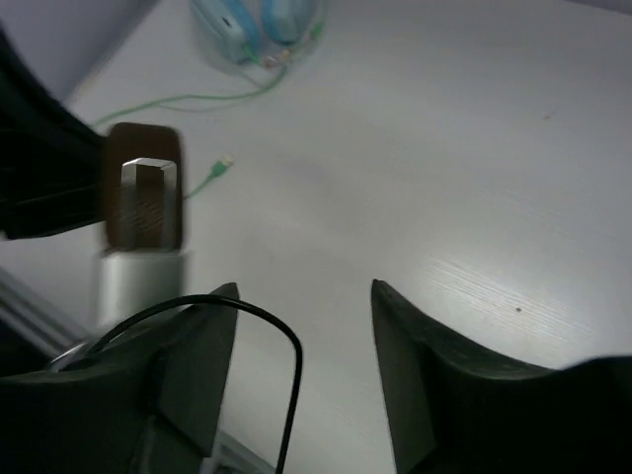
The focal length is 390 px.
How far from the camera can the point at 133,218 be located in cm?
14.0

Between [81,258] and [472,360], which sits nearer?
[472,360]

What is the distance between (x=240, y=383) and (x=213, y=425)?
33.5 centimetres

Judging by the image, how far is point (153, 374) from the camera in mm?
74

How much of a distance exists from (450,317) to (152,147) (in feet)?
1.154

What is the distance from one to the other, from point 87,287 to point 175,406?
494 millimetres

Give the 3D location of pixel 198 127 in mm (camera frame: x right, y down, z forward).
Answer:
(-170, -160, 555)

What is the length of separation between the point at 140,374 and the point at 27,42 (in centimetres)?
72.6

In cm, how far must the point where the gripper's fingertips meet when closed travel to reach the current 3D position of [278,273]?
31.8

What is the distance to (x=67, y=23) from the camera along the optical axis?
0.617 metres

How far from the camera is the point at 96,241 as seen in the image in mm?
521

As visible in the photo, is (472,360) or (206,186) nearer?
(472,360)

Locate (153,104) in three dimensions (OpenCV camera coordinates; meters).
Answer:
(-0.248, -0.204, 0.584)

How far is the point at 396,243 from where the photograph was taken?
0.451 m

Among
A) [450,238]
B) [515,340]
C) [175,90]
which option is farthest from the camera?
[175,90]

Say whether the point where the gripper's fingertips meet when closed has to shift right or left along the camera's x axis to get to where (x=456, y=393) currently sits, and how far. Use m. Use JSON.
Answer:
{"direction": "right", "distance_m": 0.026}

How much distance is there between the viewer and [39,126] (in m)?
0.193

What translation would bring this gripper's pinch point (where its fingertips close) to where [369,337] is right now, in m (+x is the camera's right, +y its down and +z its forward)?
(0.061, 0.086, 0.273)

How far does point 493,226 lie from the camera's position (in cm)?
43.9

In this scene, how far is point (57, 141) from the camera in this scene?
0.201 m

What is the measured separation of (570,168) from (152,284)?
1.565ft

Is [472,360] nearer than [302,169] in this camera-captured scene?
Yes

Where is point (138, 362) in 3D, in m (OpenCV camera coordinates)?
(-0.034, 0.024, 0.074)

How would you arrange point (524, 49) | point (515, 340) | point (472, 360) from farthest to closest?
1. point (524, 49)
2. point (515, 340)
3. point (472, 360)

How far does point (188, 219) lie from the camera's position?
1.669 feet

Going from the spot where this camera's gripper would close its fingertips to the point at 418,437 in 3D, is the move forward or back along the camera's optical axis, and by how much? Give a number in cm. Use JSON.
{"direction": "back", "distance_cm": 6.7}

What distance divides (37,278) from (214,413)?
530 millimetres
